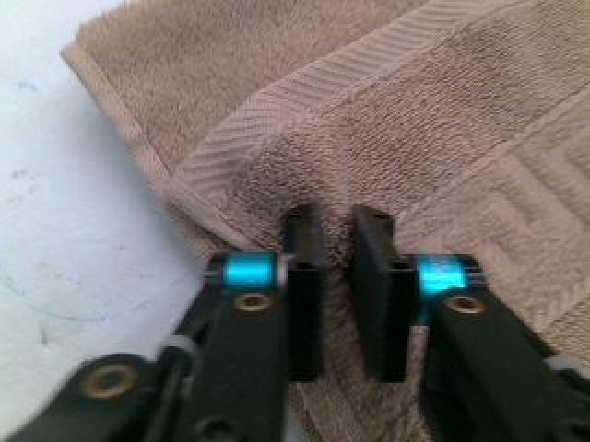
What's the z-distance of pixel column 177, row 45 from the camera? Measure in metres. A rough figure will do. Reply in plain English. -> About 0.13 meters from the camera.
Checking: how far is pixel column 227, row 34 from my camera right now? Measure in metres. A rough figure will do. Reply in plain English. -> Depth: 0.13 meters.
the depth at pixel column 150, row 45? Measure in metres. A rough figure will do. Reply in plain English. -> I'd estimate 0.12 meters.
